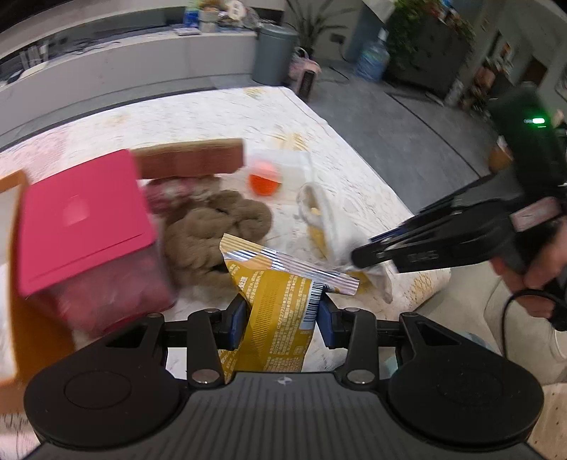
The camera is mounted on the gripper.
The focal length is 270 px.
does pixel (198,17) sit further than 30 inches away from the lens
Yes
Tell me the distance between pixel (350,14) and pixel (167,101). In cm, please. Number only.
205.0
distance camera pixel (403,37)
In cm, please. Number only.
168.0
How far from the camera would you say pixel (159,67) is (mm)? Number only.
1190
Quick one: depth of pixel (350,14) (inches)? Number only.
61.0
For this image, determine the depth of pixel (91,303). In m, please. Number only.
0.163
